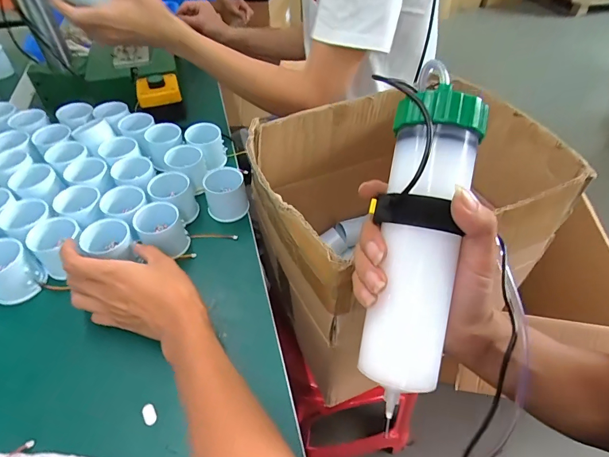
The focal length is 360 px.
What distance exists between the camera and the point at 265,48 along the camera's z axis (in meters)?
0.927

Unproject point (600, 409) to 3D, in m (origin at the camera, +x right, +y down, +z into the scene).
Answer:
(0.252, 0.154, 0.310)

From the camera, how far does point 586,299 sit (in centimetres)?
69.9

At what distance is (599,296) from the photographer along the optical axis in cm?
69.2

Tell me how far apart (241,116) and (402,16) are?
2.829ft

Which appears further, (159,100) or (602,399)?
(159,100)

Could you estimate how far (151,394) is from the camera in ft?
1.104

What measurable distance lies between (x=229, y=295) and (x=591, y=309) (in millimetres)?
709

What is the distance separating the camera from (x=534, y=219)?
1.292ft

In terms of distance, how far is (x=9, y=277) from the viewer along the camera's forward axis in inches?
15.18

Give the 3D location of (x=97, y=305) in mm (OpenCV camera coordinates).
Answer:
(-200, 75, 351)

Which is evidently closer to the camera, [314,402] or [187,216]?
[187,216]

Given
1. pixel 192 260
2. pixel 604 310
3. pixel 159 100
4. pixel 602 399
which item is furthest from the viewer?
pixel 604 310

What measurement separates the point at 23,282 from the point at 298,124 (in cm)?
37.2

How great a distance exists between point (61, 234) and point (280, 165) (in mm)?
299

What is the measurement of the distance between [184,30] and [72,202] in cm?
28.0

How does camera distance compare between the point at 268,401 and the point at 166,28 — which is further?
the point at 166,28

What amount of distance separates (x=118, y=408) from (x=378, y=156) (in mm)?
494

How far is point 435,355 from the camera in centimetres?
23.6

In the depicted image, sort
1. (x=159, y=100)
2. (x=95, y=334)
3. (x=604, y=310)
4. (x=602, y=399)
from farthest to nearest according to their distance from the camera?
1. (x=604, y=310)
2. (x=159, y=100)
3. (x=95, y=334)
4. (x=602, y=399)

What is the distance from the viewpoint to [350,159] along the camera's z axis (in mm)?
604

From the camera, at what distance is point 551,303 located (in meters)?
0.716

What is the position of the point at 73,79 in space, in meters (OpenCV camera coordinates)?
(-0.407, -0.262, 0.639)
